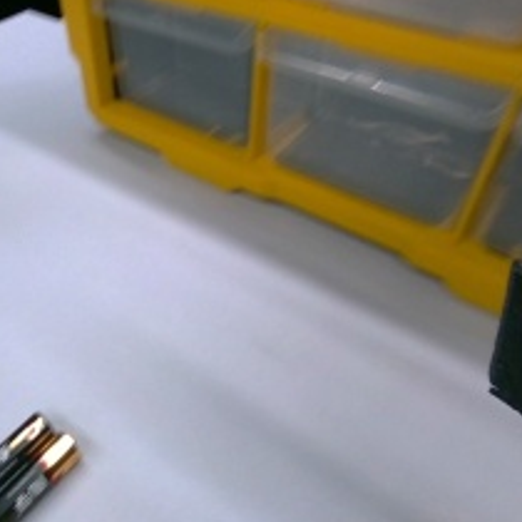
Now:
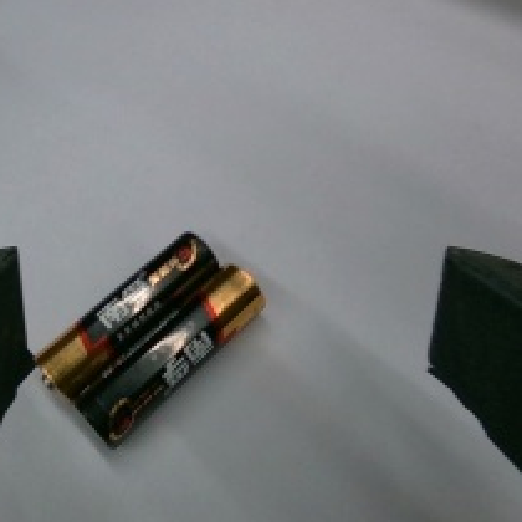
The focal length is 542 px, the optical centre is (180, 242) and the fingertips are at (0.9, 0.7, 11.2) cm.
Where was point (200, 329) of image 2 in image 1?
[40, 475]
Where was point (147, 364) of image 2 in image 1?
[6, 500]
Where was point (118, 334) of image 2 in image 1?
out of view
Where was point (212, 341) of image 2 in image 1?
[47, 482]
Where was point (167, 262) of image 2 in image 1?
[22, 433]
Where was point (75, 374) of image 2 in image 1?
out of view
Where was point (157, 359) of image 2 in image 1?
[12, 496]
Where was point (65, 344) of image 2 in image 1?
out of view
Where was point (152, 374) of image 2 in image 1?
[9, 505]
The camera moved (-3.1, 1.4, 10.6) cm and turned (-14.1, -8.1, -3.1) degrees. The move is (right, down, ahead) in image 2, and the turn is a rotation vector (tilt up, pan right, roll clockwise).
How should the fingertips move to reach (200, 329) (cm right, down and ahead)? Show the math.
Same point in image 1: (40, 475)
Lens distortion: small
Corrected for the turn = (40, 475) rotated by (14.1, 8.1, 3.1) degrees = (118, 320)
Disparity in x = 118 - 200 = -82 px
Pixels from centre = 118 - 180 = -62 px
Depth = (focal length * move right - pixels from centre * move ahead) / disparity = (542 * (-3.1) - (-62) * 10.6) / (-82) = (-1680.2 - (-657.2)) / (-82) = -1023 / (-82) = 12.5 cm
Right of the camera = (x - centre x) * depth / focal length = (200 - 180) * 12.5 / 542 = 0.5 cm
Down from the camera = (y - centre y) * depth / focal length = (329 - 242) * 12.5 / 542 = 2.0 cm
From the fingertips = (right, down, depth) - fingertips = (0.5, 2.0, 12.5) - (0.9, 0.7, 11.2) = (-0.4, 1.3, 1.3) cm
Between the fingers? maybe
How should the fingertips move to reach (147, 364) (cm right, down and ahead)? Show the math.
Same point in image 1: (6, 500)
Lens distortion: small
Corrected for the turn = (6, 500) rotated by (14.1, 8.1, 3.1) degrees = (89, 339)
Disparity in x = 89 - 147 = -58 px
Pixels from centre = 89 - 180 = -91 px
Depth = (focal length * move right - pixels from centre * move ahead) / disparity = (542 * (-3.1) - (-91) * 10.6) / (-58) = (-1680.2 - (-964.6)) / (-58) = -715.6 / (-58) = 12.3 cm
Right of the camera = (x - centre x) * depth / focal length = (147 - 180) * 12.3 / 542 = -0.7 cm
Down from the camera = (y - centre y) * depth / focal length = (364 - 242) * 12.3 / 542 = 2.8 cm
From the fingertips = (right, down, depth) - fingertips = (-0.7, 2.8, 12.3) - (0.9, 0.7, 11.2) = (-1.6, 2.1, 1.1) cm
Between the fingers? no
